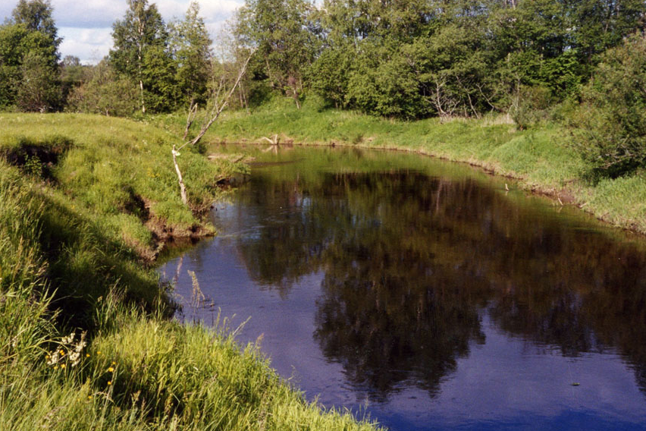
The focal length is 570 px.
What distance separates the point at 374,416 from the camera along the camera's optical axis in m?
7.98

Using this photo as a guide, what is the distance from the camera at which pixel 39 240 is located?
26.7ft

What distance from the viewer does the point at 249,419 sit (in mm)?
5646

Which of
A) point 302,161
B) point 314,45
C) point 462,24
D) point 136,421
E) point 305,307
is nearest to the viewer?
point 136,421

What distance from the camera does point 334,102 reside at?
53.7m

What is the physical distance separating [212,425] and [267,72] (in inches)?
2301

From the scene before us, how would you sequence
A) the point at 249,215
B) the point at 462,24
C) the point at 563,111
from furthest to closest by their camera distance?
the point at 462,24, the point at 563,111, the point at 249,215

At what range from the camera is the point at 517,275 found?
46.6ft

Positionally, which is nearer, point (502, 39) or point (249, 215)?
point (249, 215)

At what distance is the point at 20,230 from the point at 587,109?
63.6 feet

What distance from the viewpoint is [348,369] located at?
9.28m

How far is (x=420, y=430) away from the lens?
7665mm

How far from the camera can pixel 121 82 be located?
39.4 m

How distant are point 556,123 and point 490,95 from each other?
15.2 m

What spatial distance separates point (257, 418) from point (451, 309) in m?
7.00

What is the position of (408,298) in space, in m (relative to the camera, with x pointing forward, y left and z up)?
(12.52, -1.85, -1.80)

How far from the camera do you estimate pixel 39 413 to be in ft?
12.3

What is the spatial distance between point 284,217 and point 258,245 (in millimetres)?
3967

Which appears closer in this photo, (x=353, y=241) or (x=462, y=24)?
(x=353, y=241)

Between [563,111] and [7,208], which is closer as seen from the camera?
[7,208]

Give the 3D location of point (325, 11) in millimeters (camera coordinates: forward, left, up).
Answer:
(55711, -258, 20015)

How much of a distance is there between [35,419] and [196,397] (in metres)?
2.31

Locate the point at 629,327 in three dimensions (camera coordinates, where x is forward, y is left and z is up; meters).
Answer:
(11.19, -5.91, -2.15)
